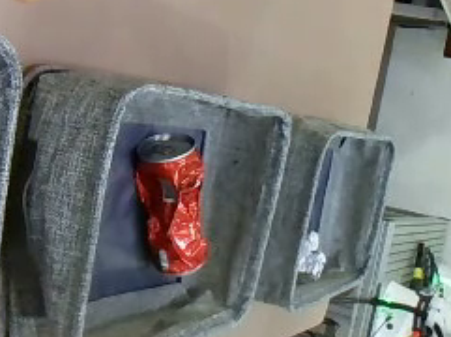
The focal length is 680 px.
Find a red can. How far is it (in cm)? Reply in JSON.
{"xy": [169, 173], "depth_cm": 55.4}
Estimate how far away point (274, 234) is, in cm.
77.2
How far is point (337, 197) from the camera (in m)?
1.027
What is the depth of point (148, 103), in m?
0.559
